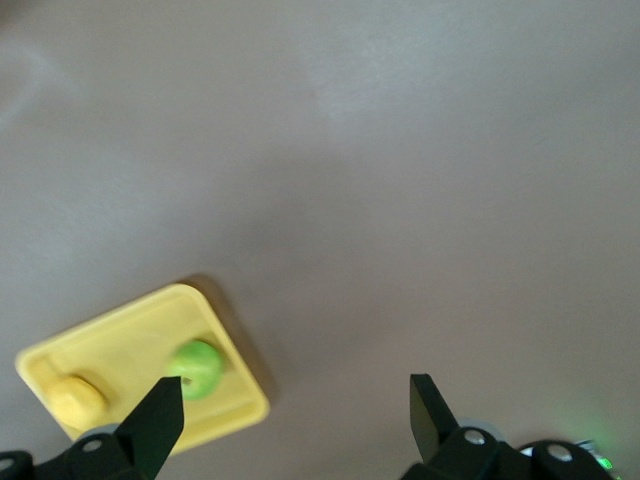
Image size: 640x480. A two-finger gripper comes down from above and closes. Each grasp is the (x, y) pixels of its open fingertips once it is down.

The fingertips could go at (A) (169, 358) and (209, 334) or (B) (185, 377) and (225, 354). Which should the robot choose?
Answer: B

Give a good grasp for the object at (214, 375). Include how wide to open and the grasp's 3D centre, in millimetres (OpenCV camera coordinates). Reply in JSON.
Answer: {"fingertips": [[168, 359], [225, 369]], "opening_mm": 87, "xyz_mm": [-187, 184, 575]}

